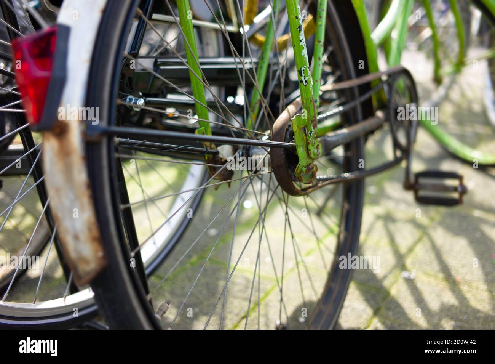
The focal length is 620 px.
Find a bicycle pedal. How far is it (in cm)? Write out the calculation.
Position in the image: (439, 188)
Edges: (413, 185), (467, 190)
Span in pixels = √((467 − 413)² + (190 − 185)²) = 54 px
True span ≈ 11.0 cm
Depth = focal length × true span / span in pixels = 620 × 11.0 / 54 = 126.3 cm
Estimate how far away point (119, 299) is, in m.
0.60
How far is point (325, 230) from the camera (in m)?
1.27
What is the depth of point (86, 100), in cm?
56.0
